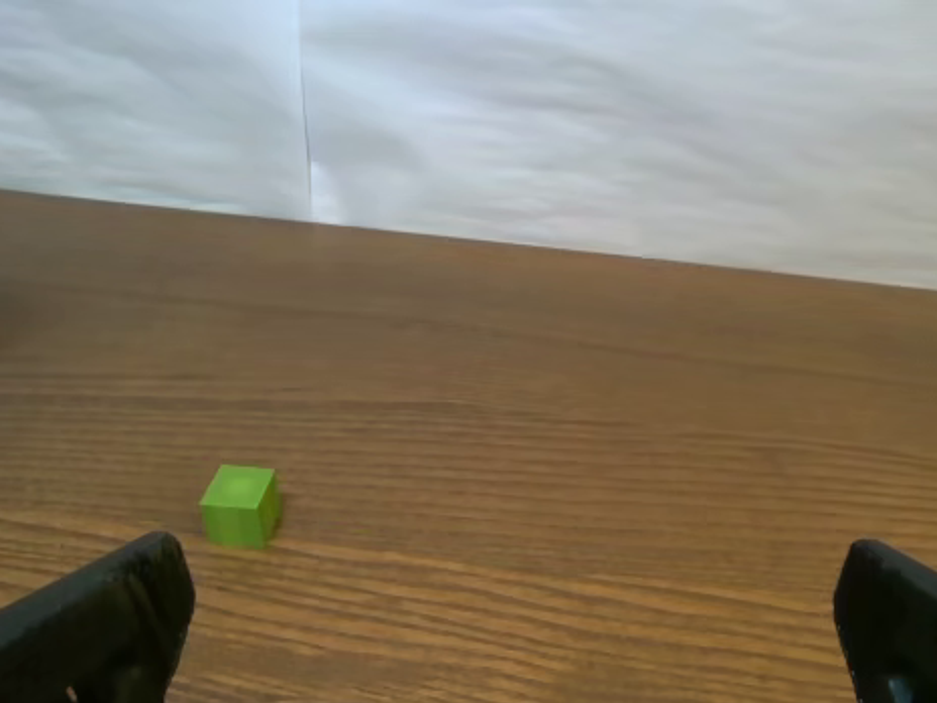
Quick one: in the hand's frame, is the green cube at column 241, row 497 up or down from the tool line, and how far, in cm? Move the gripper 12.1 centimeters down.
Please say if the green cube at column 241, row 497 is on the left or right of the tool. Left!
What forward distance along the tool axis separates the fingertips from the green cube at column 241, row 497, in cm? Around 16.3 centimeters to go.
